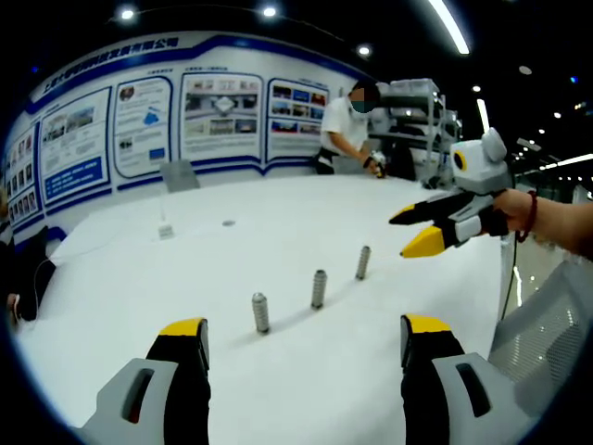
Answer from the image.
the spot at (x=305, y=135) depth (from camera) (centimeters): 245.8
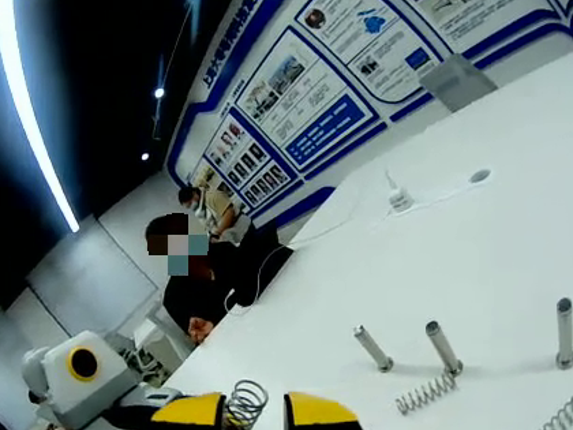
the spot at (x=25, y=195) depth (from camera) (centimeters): 246.2
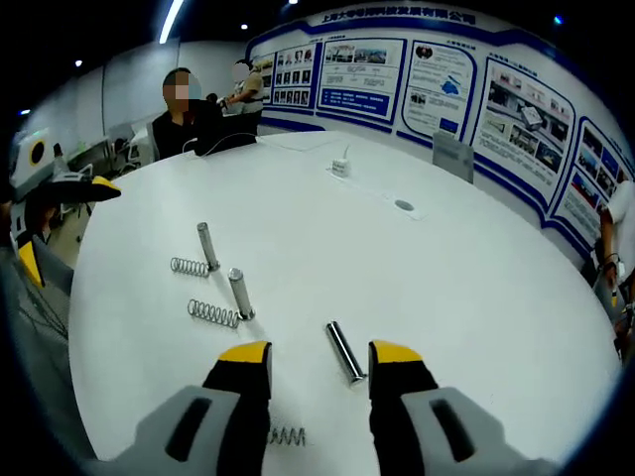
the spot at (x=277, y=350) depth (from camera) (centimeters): 15.6
